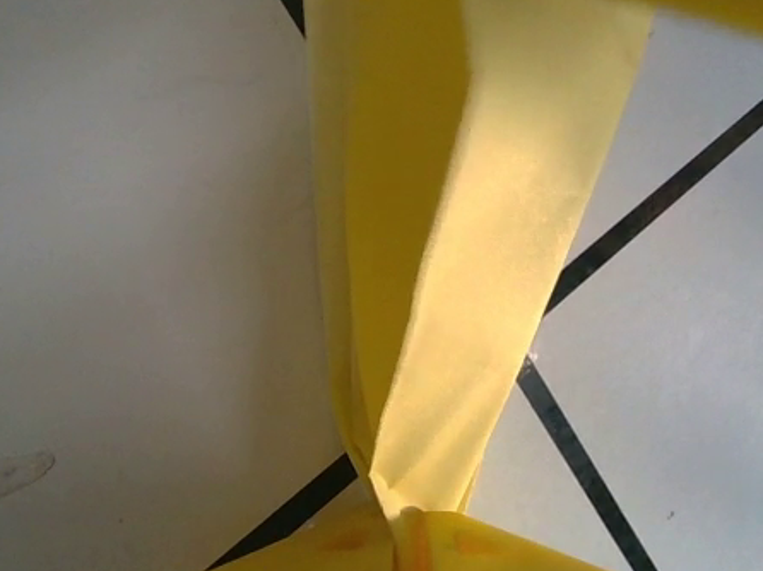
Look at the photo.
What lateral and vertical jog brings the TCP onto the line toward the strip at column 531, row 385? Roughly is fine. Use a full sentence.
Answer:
Aligning the claw with the strip at column 531, row 385 in the gripper frame takes 2 centimetres right and 1 centimetre up.
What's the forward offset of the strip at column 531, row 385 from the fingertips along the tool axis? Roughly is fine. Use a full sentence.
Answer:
Measured along the approach axis, the fingertips are short of the strip at column 531, row 385 by 2 centimetres.
